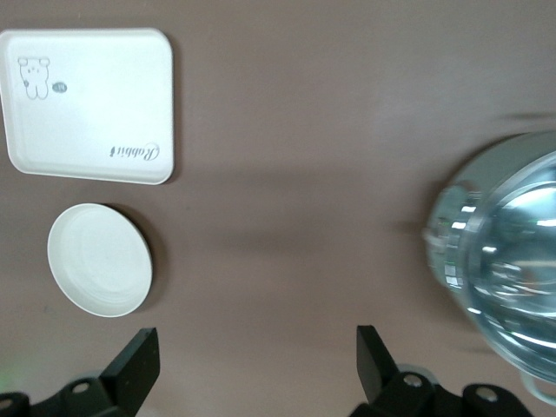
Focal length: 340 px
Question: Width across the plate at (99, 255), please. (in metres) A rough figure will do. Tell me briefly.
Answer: The plate at (99, 255) measures 0.20 metres across.

